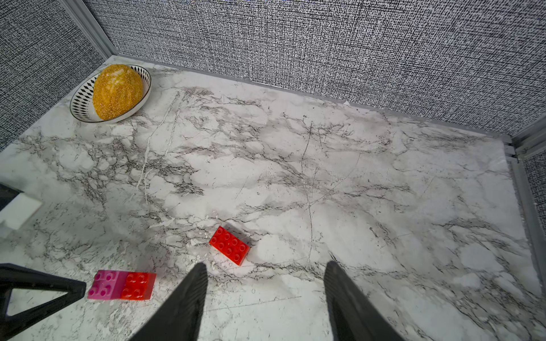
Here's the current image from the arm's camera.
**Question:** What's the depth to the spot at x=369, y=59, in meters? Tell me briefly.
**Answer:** Looking through the camera, the spot at x=369, y=59 is about 0.409 m away.

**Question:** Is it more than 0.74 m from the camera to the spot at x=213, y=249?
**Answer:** nope

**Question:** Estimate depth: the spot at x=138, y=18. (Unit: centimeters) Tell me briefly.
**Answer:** The spot at x=138, y=18 appears at a camera distance of 53.2 cm.

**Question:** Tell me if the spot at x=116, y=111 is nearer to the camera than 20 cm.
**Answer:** nope

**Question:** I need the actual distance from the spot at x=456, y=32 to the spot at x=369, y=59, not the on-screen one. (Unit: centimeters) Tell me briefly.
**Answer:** The distance separating the spot at x=456, y=32 and the spot at x=369, y=59 is roughly 13.6 cm.

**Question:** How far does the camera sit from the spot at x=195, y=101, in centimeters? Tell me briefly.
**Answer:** The range from the camera to the spot at x=195, y=101 is 52.9 cm.

